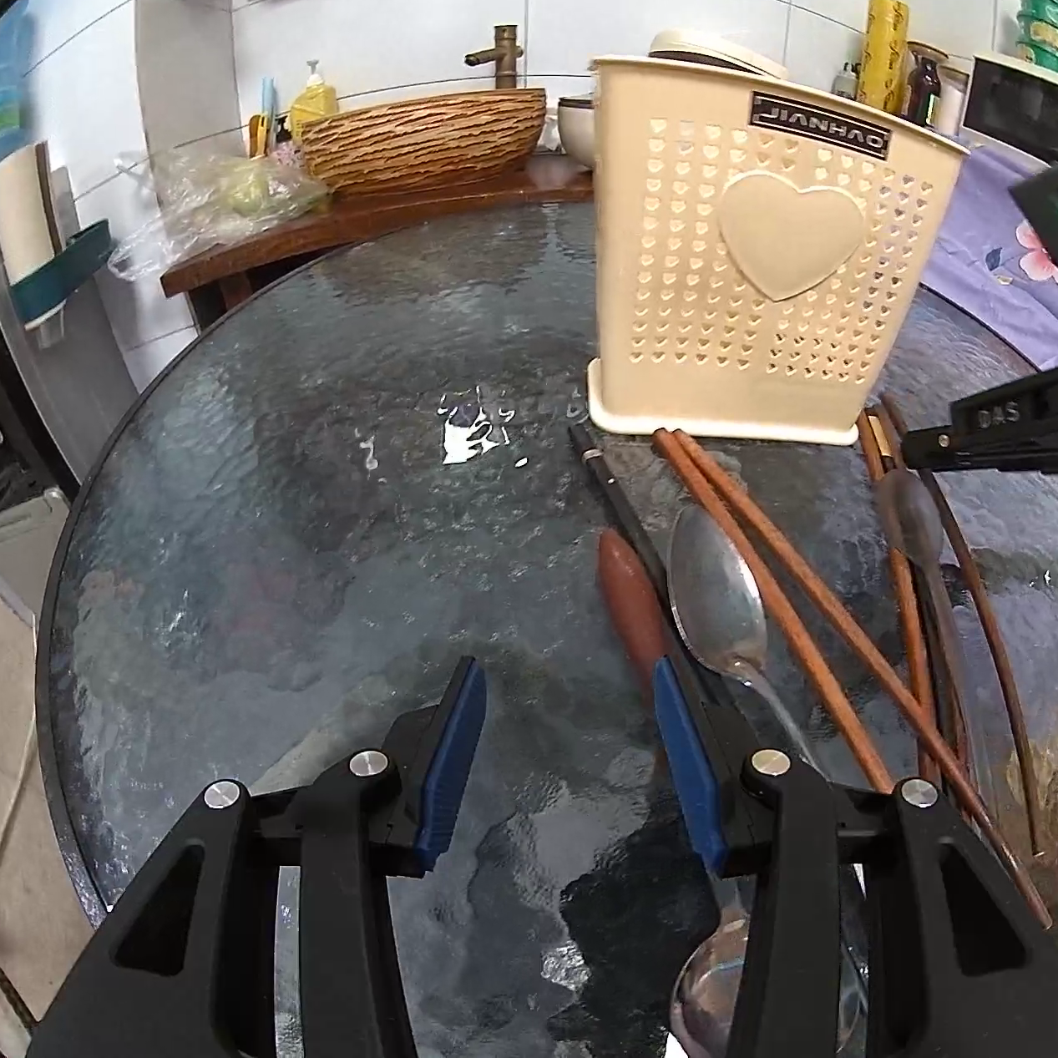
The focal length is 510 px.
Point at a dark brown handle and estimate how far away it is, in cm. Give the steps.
Pixel: (626, 592)
Edge pixels: (612, 624), (660, 605)
Apparent size = sqrt((660 - 612)**2 + (624 - 605)**2) = 52 px
Actual size ~ 1.6 cm
Distance = focal length * actual size / apparent size = 510 * 1.6 / 52 = 15.7 cm
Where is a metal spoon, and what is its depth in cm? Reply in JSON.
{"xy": [715, 596], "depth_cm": 14.9}
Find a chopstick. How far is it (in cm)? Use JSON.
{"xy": [696, 468], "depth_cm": 20.2}
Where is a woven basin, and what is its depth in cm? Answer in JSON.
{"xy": [422, 144], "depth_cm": 49.5}
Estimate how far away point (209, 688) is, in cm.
14.0
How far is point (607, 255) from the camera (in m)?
0.16
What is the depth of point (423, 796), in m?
0.07
